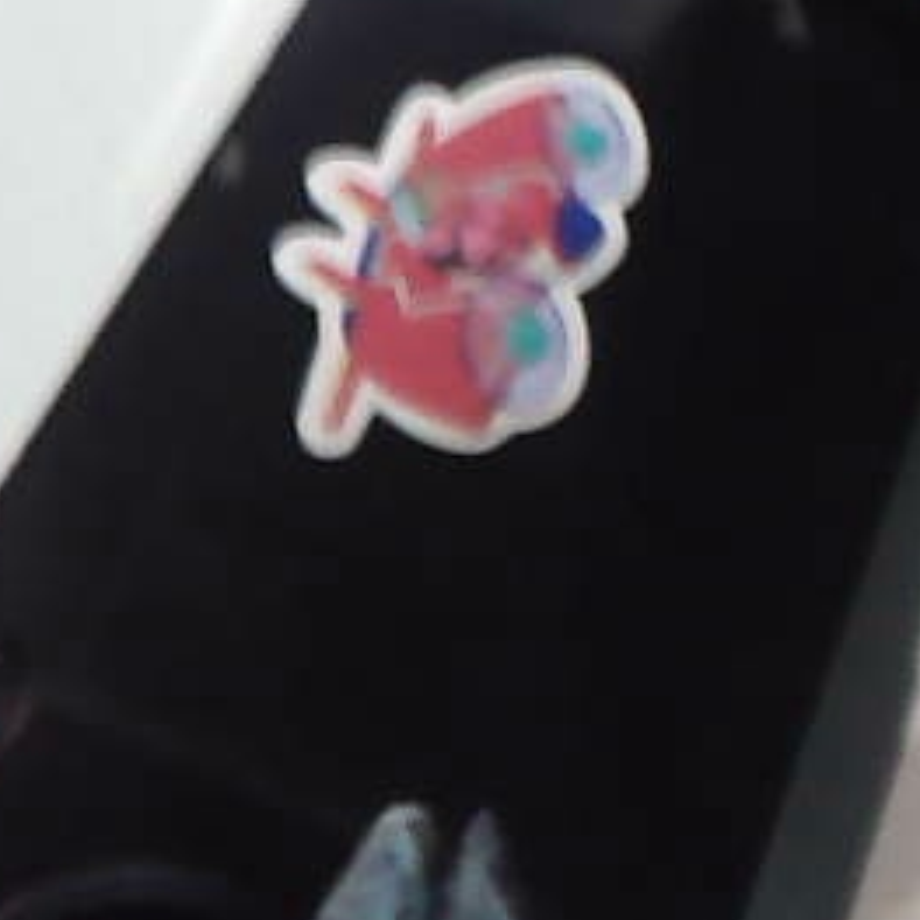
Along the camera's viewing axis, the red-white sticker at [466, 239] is 6.4 inches out.
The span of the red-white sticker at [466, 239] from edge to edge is 1.4 inches.
